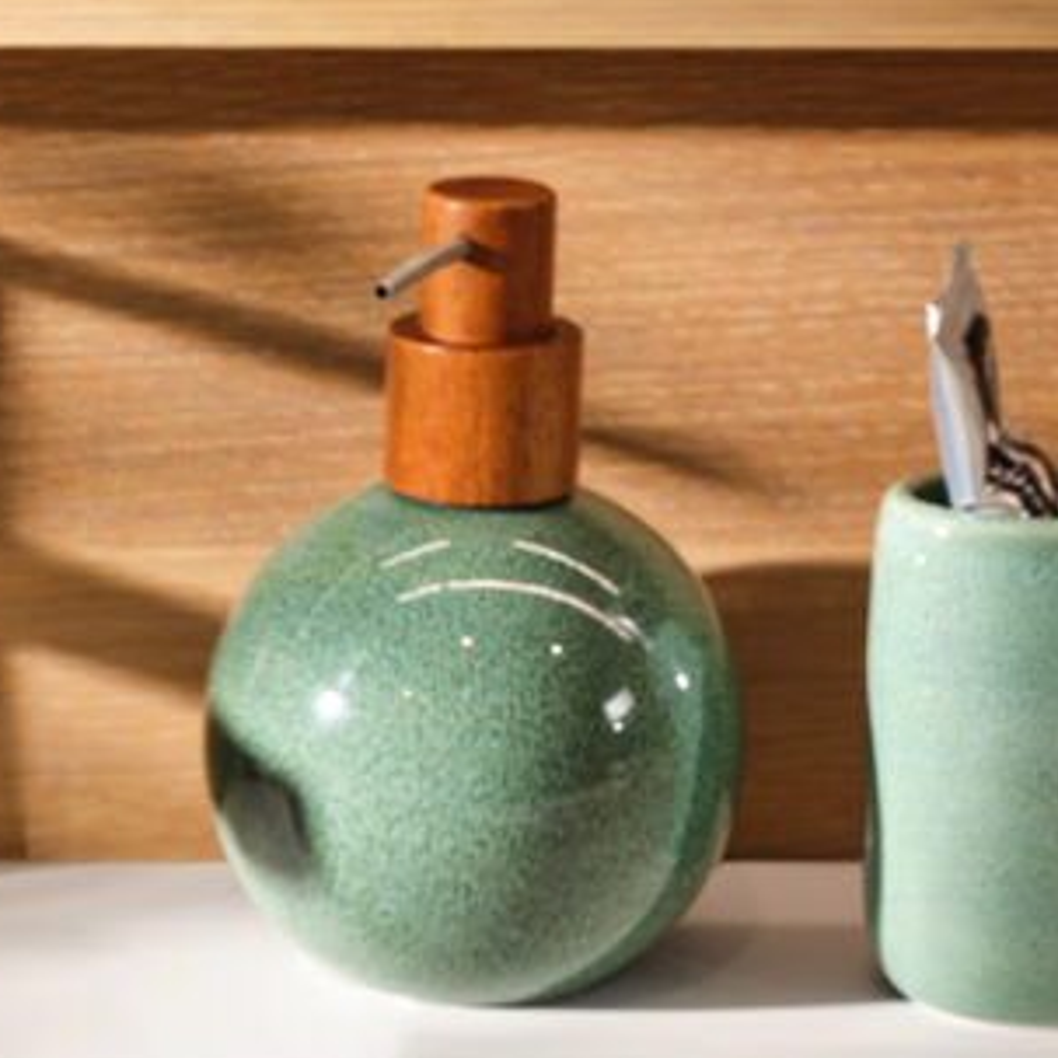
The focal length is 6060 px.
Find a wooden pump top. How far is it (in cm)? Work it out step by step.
Position in the image: (483, 357)
Edge pixels: (480, 504), (483, 179)
Size in pixels = sqrt((483 - 480)^2 + (504 - 179)^2) = 325 px
Actual size: about 6.4 cm
Distance = focal length * actual size / size in pixels = 6060 * 6.4 / 325 = 119.3 cm
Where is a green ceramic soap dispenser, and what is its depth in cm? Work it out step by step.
Position in the image: (473, 661)
Edge pixels: (466, 1003), (487, 179)
Size in pixels = sqrt((487 - 466)^2 + (1003 - 179)^2) = 824 px
Actual size: about 16.3 cm
Distance = focal length * actual size / size in pixels = 6060 * 16.3 / 824 = 119.9 cm
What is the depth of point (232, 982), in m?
1.253
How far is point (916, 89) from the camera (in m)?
1.271
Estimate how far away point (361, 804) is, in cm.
120.3
